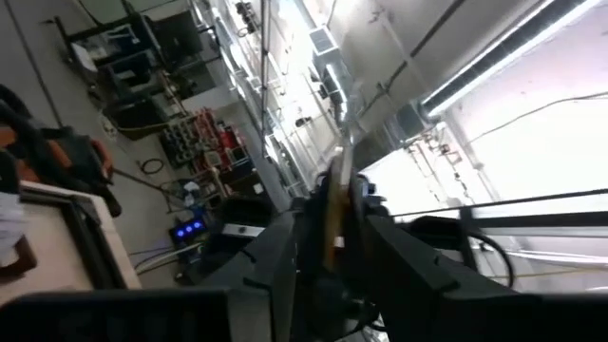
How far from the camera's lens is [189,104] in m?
4.926

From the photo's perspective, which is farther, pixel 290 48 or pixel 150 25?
pixel 290 48

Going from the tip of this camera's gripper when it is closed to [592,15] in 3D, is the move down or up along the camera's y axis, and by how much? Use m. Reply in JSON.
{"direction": "up", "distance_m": 0.849}

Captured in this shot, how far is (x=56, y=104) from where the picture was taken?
2763 mm

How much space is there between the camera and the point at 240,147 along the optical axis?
5.061 m

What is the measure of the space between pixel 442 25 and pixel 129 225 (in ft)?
11.023

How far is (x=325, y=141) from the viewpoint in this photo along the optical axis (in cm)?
494.2

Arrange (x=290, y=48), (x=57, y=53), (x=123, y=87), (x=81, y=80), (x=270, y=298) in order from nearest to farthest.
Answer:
(x=270, y=298) < (x=57, y=53) < (x=81, y=80) < (x=123, y=87) < (x=290, y=48)

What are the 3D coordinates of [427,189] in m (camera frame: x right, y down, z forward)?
(1.212, 0.157, 3.093)

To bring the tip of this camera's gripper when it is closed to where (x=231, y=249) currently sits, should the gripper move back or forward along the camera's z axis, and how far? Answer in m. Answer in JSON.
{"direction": "forward", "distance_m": 0.118}

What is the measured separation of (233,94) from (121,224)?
9.894 feet

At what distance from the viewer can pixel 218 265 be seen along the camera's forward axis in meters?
0.208

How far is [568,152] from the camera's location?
6.201 ft

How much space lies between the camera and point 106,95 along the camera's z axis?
13.124ft

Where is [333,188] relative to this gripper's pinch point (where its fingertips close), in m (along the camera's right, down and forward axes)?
(0.004, -0.011, 0.052)

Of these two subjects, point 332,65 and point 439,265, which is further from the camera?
point 332,65

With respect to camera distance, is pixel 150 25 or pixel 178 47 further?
pixel 178 47

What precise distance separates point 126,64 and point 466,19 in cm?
395.3

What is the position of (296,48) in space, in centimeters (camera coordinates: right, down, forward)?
(-14.6, -185.1, 454.7)

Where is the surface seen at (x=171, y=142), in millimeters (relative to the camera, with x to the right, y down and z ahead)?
(-2133, -503, 4837)

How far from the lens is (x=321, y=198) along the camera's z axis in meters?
0.171

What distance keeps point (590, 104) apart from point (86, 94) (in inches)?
181.29

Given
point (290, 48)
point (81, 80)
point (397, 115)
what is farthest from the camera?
point (290, 48)

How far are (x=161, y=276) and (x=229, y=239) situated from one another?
11.028ft

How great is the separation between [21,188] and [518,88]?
255.0 cm

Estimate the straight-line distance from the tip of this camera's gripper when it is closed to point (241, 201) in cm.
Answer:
14.6

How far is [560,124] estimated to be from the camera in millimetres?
1892
